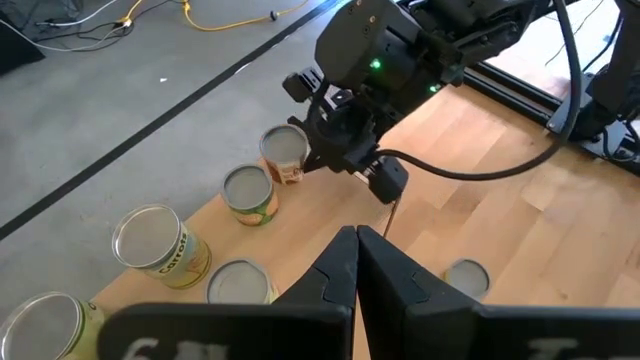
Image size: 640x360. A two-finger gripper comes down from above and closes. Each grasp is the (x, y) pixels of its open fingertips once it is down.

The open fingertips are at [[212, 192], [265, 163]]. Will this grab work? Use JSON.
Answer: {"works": false, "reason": "blocked"}

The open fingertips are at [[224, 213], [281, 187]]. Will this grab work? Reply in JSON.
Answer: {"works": true}

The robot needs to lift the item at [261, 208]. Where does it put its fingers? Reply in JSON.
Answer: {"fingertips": [[222, 212], [281, 184]]}

